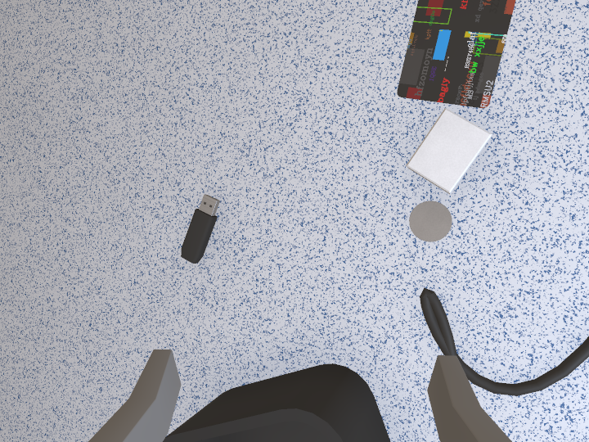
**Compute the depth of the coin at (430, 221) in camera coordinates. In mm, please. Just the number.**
260

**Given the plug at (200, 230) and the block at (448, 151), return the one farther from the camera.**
plug

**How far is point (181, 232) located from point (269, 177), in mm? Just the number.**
84

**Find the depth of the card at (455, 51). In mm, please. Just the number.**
254

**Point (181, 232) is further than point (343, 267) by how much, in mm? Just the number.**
44

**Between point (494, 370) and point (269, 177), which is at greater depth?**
point (269, 177)

